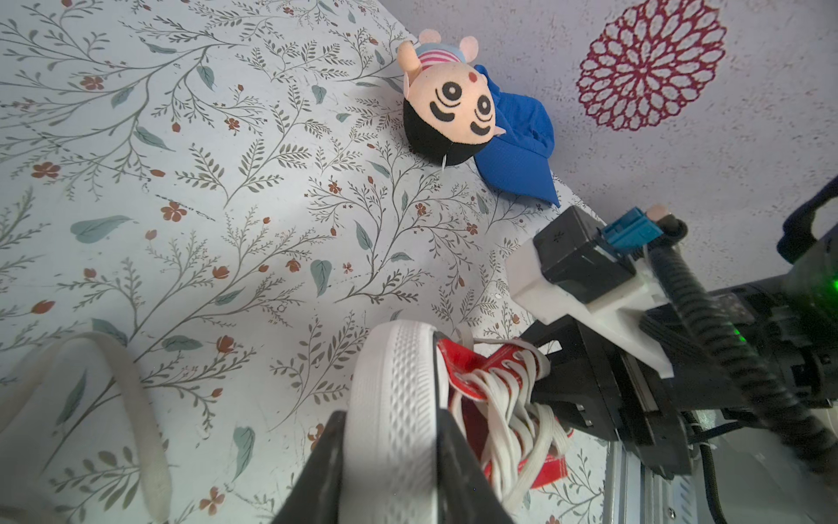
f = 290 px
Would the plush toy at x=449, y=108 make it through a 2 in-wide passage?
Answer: no
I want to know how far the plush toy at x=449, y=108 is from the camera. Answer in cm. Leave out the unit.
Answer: 34.2
